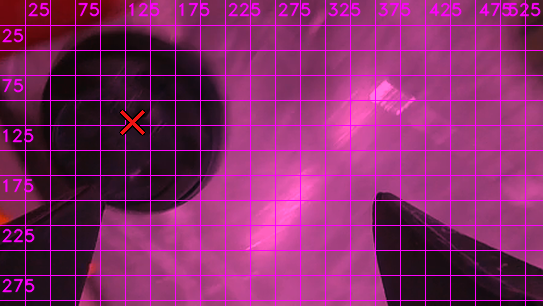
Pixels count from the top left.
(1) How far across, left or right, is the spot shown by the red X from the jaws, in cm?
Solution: left by 5.0 cm
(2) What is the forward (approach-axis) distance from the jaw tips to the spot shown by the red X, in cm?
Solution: 6.4 cm
